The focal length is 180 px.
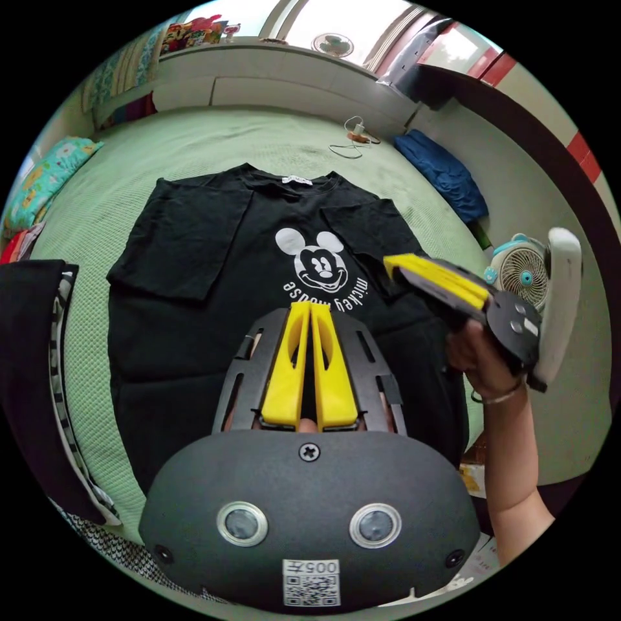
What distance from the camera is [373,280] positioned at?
0.299 metres

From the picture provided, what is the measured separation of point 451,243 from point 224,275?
2.349 feet

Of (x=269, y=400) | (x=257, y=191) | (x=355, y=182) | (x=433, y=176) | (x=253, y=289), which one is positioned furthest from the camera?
(x=433, y=176)

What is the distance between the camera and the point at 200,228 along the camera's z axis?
0.229 m

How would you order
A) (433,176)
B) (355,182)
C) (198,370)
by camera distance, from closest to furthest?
(198,370) → (355,182) → (433,176)

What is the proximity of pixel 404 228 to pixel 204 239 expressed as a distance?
16.92 inches

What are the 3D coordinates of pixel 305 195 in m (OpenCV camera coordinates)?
(-0.016, -0.245, 0.320)

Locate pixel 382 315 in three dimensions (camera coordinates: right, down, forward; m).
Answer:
(0.111, -0.002, 0.279)

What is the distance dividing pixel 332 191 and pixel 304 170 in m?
0.139

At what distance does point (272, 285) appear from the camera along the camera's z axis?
24.4 cm

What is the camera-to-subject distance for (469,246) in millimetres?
606

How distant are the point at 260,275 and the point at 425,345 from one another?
295mm

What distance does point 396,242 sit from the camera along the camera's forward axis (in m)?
0.351

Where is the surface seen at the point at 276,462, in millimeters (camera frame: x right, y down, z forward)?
(-11, 45, 44)

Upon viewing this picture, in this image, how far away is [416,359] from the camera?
26.9 cm

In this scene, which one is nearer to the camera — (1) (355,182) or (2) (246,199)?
(2) (246,199)

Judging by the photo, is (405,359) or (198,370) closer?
(198,370)

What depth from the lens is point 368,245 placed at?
12.79 inches

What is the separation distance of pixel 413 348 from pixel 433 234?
0.433m

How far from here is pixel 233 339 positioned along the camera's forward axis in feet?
0.676

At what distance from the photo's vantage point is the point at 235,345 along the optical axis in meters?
0.205

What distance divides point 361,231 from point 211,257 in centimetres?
28.0

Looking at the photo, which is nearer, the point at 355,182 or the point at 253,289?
the point at 253,289
